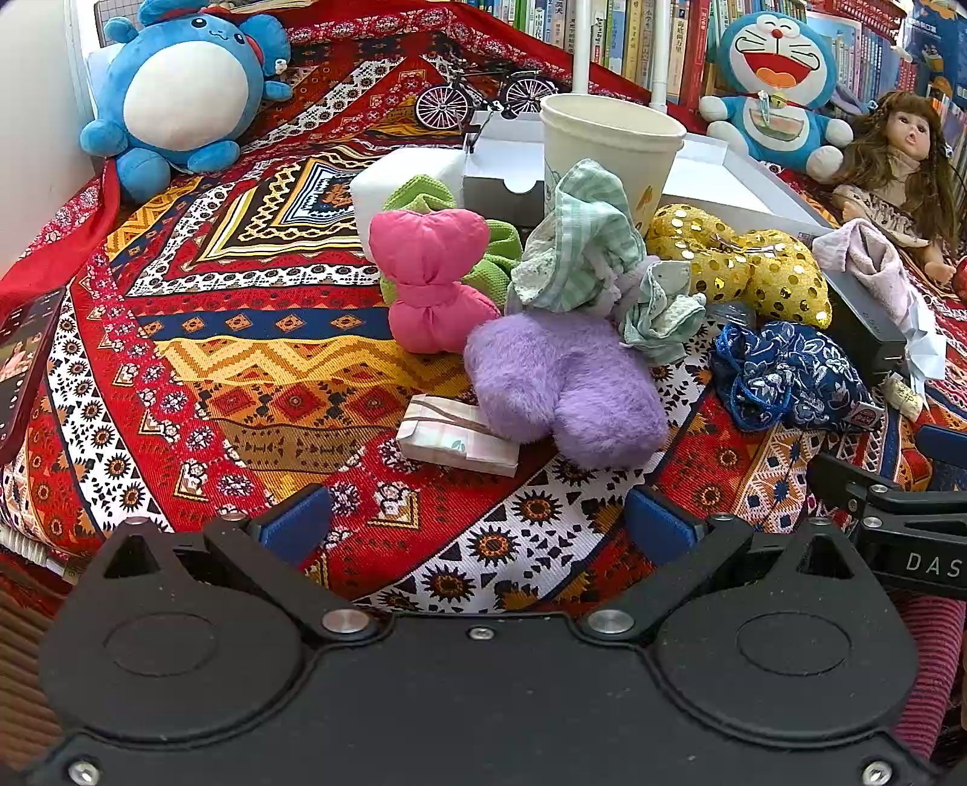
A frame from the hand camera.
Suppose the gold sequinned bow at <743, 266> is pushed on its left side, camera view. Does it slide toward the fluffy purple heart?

No.

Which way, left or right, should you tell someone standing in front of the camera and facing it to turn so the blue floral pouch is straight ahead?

Left.

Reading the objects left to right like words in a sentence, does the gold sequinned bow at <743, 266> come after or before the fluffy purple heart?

After.

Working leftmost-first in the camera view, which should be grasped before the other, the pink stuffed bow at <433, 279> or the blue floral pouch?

The pink stuffed bow.

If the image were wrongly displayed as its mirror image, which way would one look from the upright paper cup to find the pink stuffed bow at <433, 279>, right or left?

Right.

